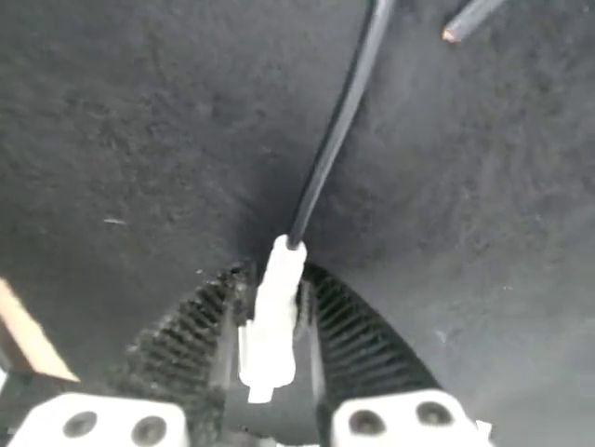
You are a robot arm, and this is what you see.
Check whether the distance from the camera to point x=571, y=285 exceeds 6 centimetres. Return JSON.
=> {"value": true}
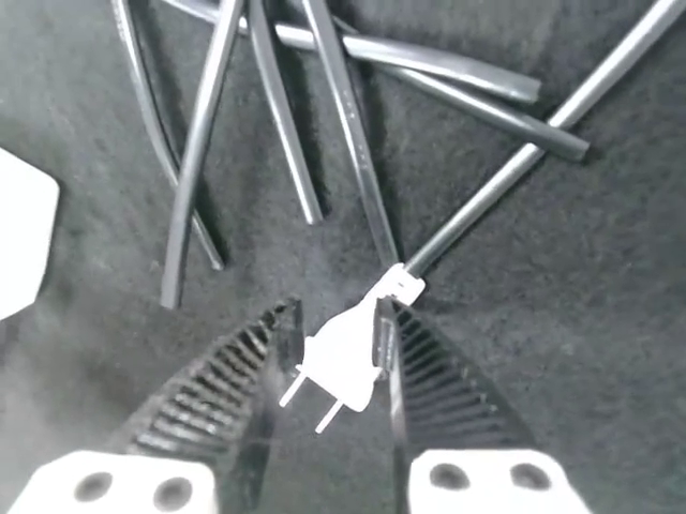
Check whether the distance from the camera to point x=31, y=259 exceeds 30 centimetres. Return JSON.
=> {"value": false}
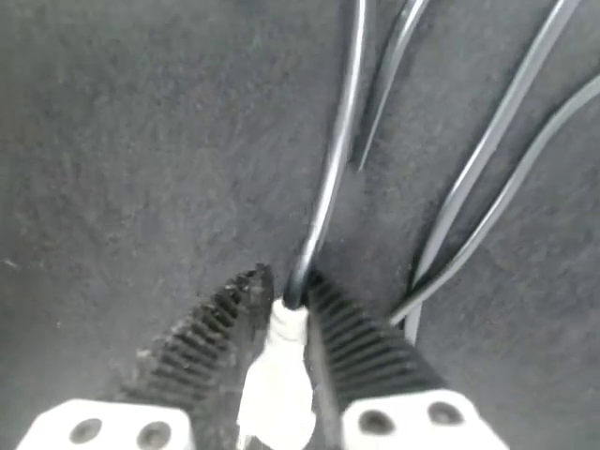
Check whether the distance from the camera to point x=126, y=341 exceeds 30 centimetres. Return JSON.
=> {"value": false}
